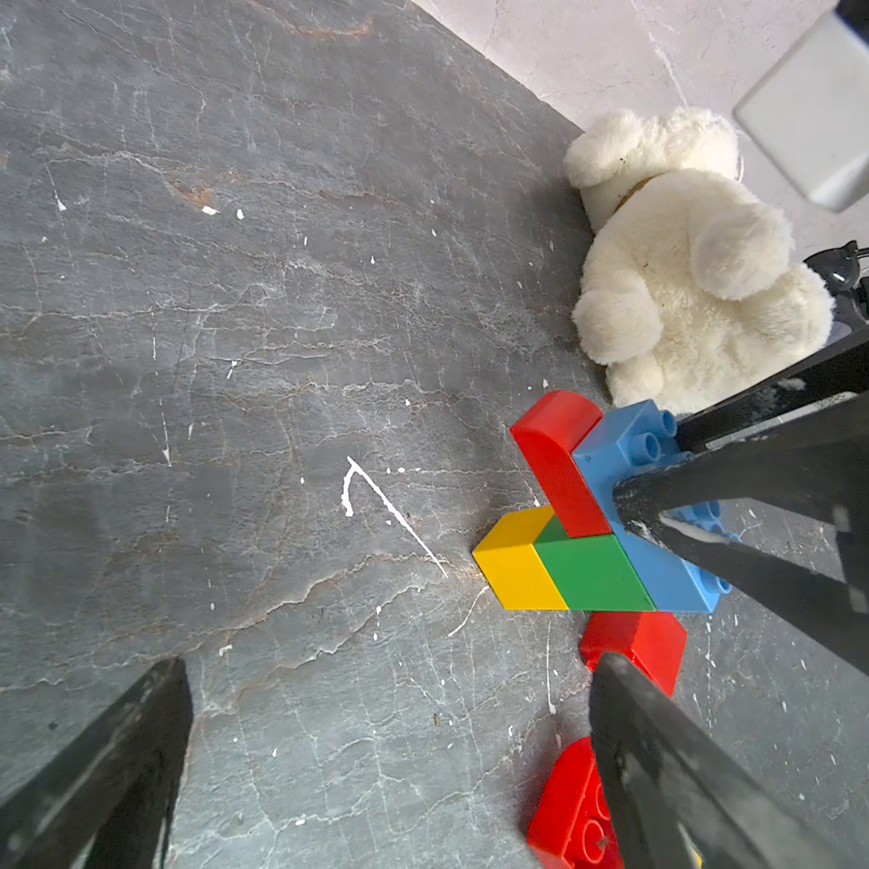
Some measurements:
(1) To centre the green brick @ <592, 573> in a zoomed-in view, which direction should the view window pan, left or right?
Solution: Right
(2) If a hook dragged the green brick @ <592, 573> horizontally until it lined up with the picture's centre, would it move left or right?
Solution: Left
